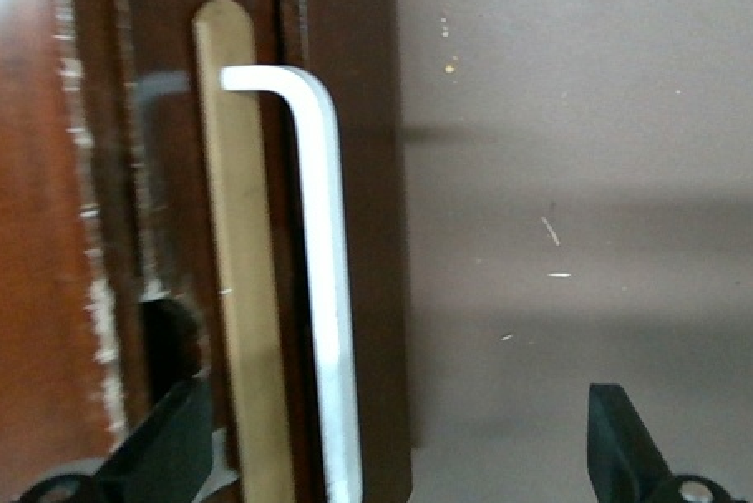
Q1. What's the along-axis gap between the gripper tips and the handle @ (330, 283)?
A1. roughly 3.3 cm

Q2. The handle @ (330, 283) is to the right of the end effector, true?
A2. nope

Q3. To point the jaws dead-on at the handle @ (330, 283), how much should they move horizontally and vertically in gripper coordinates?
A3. left 2.3 cm; up 2.1 cm

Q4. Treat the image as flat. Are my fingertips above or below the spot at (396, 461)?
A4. above

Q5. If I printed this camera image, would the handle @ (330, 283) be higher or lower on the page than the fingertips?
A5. higher

